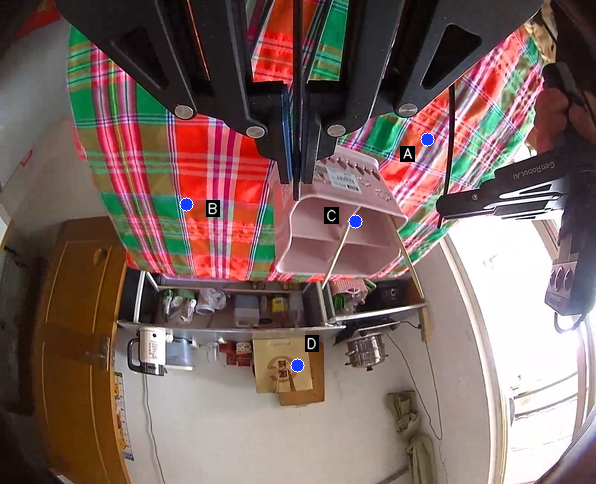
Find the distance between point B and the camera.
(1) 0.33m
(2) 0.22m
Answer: (1)
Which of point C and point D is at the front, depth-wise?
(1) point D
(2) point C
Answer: (2)
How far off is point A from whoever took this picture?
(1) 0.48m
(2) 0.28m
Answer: (2)
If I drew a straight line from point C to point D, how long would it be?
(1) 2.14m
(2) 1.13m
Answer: (2)
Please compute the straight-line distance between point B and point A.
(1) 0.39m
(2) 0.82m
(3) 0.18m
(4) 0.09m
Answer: (1)
